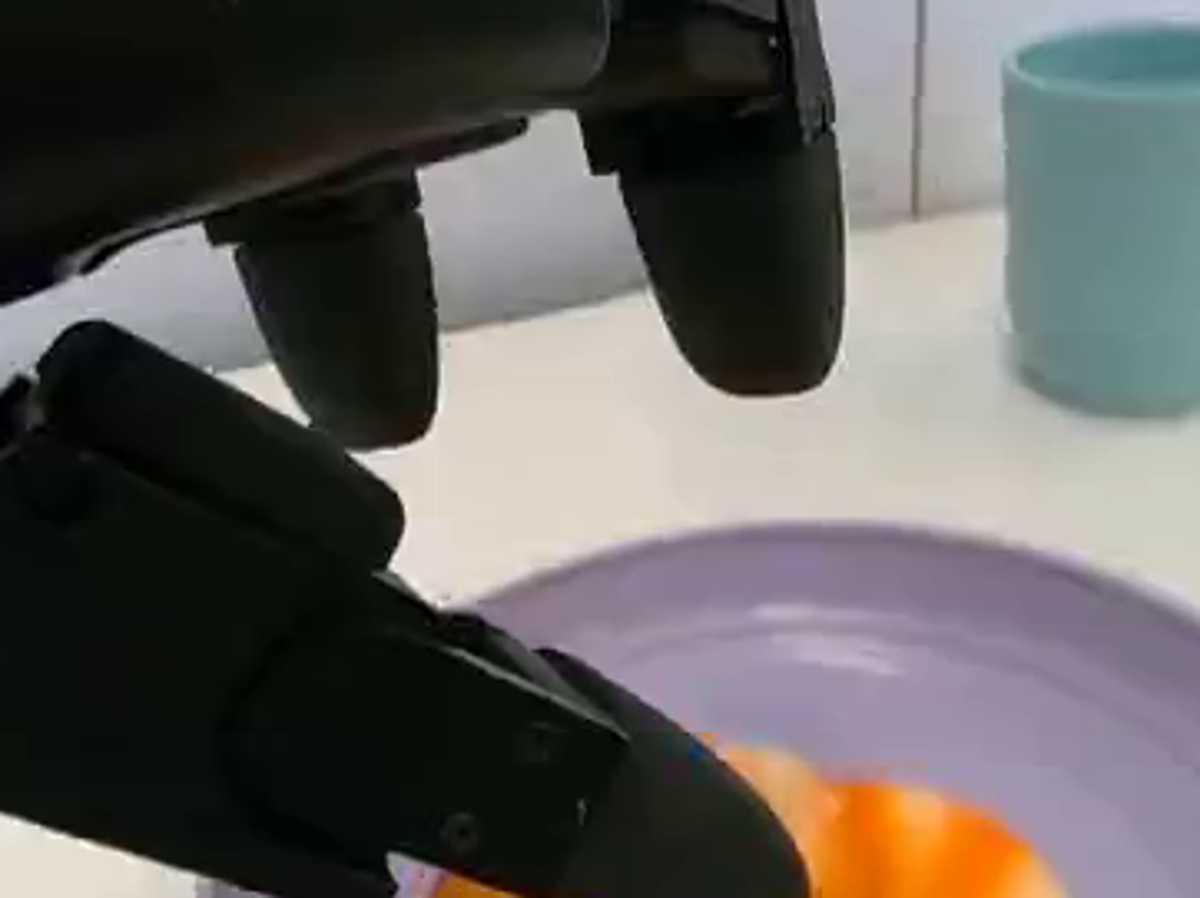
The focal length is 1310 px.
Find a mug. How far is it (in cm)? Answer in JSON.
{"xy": [1151, 130], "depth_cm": 32.6}
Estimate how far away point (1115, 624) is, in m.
0.27
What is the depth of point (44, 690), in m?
0.08
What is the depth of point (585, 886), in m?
0.11
